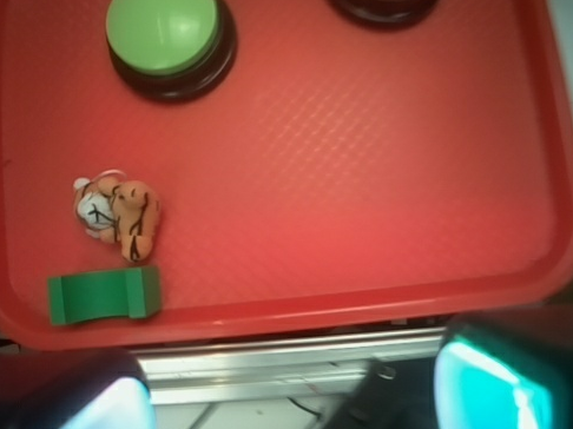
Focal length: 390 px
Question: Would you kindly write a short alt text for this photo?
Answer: A red tray holds a small tiger figure, a green block and a round green button.

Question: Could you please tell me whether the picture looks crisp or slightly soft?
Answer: Slightly soft

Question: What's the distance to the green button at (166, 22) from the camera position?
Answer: about 24.7 cm

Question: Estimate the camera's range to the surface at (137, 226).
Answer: about 23.6 cm

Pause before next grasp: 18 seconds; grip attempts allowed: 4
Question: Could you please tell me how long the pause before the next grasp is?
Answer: The pause before the next grasp is 18 seconds.

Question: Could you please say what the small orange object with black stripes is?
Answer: A toy tiger figure

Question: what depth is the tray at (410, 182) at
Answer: about 26.1 cm

